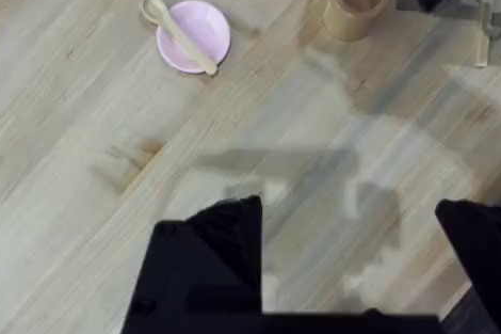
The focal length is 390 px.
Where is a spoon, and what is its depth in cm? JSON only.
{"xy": [155, 10], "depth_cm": 42.3}
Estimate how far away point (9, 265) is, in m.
0.424
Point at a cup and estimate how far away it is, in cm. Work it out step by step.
Location: (356, 1)
Edge pixels: (324, 12), (381, 12)
Size in the image = 381 - 324 = 57 px
True size ≈ 5.8 cm
Distance = focal length · true size / size in the image = 390 · 5.8 / 57 = 39.7 cm
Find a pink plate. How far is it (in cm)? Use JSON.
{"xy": [199, 18], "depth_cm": 42.6}
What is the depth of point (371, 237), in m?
0.431
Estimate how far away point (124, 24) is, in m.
0.431
